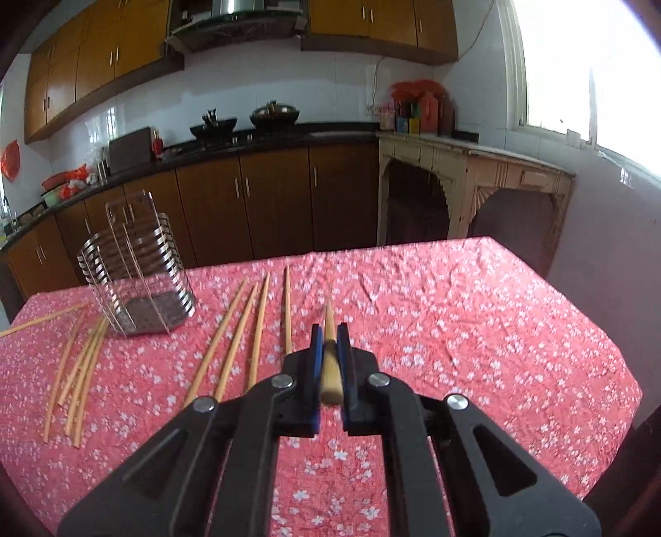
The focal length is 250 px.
Query: Report the depth value at the pink floral tablecloth at <475, 331>. (Unit: cm) Tell me briefly.
Result: That's 27.5 cm.
Query: is pixel <445, 345> more distant from the lens than pixel <441, 415>
Answer yes or no.
Result: yes
Query: Can you measure the pink floral tablecloth at <475, 331> to pixel <402, 115>, in cm? Tell me briefly.
Result: 189.3 cm
Query: Guess how far pixel <300, 332> is from the lens. (Unit: cm) Tell me briefly.
Result: The depth is 29.0 cm.
Query: What's the depth of pixel <343, 224> in this frame, in cm? Tell me briefly.
Result: Roughly 155.7 cm from the viewpoint.
